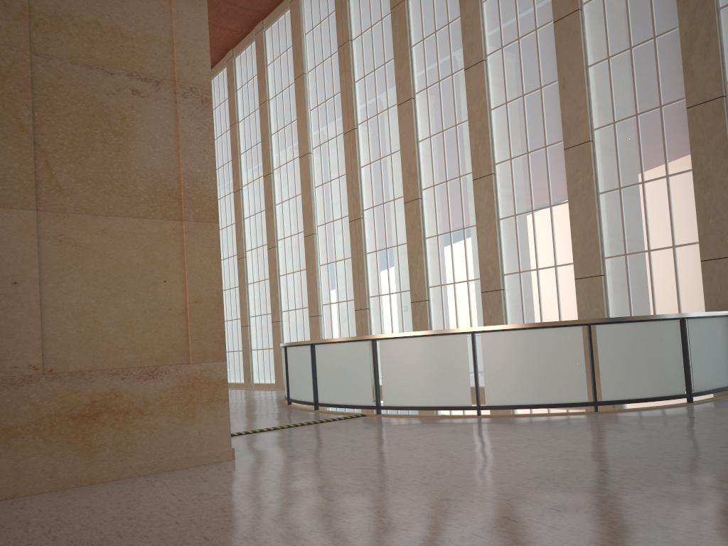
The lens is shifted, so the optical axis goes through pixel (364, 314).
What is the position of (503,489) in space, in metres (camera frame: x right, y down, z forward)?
(1.41, 1.77, 6.37)

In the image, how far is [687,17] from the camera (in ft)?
46.8

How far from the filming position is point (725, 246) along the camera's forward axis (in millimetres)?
13711

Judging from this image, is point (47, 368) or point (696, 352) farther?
point (696, 352)

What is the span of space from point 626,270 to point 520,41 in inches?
295

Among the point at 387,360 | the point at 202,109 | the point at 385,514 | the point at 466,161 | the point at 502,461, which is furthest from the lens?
the point at 466,161

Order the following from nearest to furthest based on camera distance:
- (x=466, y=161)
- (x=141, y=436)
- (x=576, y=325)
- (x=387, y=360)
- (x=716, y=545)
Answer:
(x=716, y=545) → (x=141, y=436) → (x=576, y=325) → (x=387, y=360) → (x=466, y=161)

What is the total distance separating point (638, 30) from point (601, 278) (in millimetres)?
6078

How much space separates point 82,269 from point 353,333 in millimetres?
17046

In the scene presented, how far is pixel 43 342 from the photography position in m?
7.89

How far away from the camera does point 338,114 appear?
25.4 m

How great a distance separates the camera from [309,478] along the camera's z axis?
7.53 metres

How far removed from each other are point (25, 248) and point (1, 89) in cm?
200

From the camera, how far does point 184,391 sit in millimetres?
8908

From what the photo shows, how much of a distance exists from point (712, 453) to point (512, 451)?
7.76 ft

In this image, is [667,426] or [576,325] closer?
[667,426]

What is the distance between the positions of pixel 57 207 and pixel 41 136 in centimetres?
92

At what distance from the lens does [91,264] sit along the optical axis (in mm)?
8315

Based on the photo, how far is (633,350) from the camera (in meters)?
11.9

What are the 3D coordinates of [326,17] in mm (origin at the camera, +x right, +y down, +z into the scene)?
(-1535, -12210, 25879)

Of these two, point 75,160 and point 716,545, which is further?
point 75,160

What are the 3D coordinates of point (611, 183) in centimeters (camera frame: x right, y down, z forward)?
(629, -331, 1597)

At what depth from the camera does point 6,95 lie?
25.7ft
